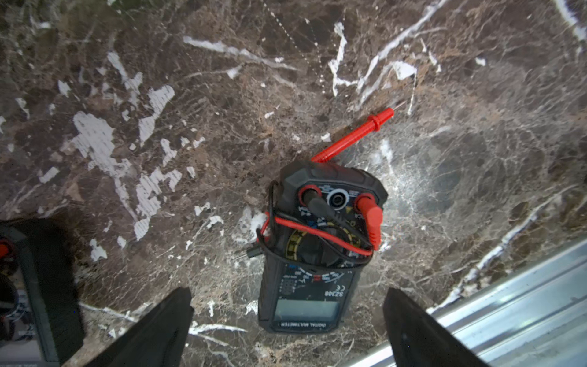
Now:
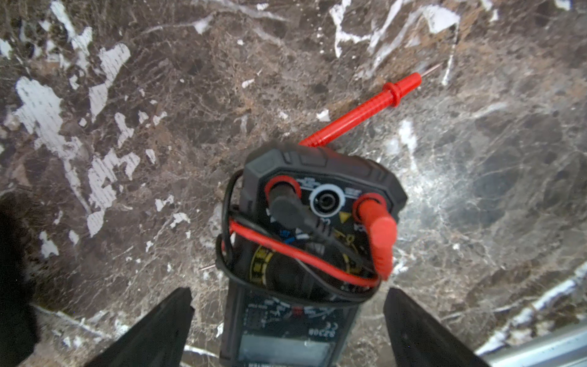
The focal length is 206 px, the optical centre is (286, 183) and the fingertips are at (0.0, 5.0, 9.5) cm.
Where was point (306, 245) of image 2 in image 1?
[325, 230]
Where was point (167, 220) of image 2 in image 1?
[204, 222]
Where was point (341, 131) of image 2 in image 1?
[340, 149]
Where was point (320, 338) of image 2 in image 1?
[333, 298]
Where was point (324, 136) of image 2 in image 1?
[329, 153]
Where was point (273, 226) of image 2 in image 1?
[303, 218]
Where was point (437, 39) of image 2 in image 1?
[402, 83]
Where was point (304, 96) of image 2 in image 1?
[311, 123]
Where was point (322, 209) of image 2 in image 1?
[334, 205]
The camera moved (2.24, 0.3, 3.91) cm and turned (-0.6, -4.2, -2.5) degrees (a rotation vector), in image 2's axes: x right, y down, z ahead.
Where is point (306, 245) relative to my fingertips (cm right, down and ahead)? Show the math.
Same point in image 1: (325, 230)
Lens distortion: small
With the camera's turn undone = (325, 230) rotated by (0.6, 4.2, 2.5) degrees = (339, 230)
Parallax in x = 339 - 306 = 33 px
Pixels from centre = 339 - 286 = 53 px
Depth = (focal length * move right - pixels from centre * move ahead) / parallax = (206 * 2.24 - 53 * 3.91) / 33 = (461.44 - 207.23) / 33 = 254.21 / 33 = 7.7 cm
Right of the camera = (x - centre x) * depth / focal length = (306 - 286) * 7.7 / 206 = 0.7 cm
Down from the camera = (y - centre y) * depth / focal length = (245 - 183) * 7.7 / 206 = 2.3 cm
Offset = (right, down, depth) - fingertips = (0.7, 2.3, 7.7) - (0.0, 5.0, 9.5) = (0.7, -2.7, -1.8) cm
Would closing now pinch that exact spot? no
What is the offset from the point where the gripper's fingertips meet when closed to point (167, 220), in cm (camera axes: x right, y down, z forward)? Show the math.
Same point in image 1: (204, 222)
Lens distortion: small
With the camera's turn undone = (204, 222) rotated by (0.6, 4.2, 2.5) degrees = (220, 216)
Parallax in x = 220 - 167 = 53 px
Pixels from centre = 220 - 286 = -66 px
Depth = (focal length * move right - pixels from centre * move ahead) / parallax = (206 * 2.24 - (-66) * 3.91) / 53 = (461.44 - (-258.06)) / 53 = 719.5 / 53 = 13.6 cm
Right of the camera = (x - centre x) * depth / focal length = (167 - 286) * 13.6 / 206 = -7.9 cm
Down from the camera = (y - centre y) * depth / focal length = (220 - 183) * 13.6 / 206 = 2.4 cm
Offset = (right, down, depth) - fingertips = (-7.9, 2.4, 13.6) - (0.0, 5.0, 9.5) = (-7.9, -2.6, 4.1) cm
Would closing now pinch that exact spot? no
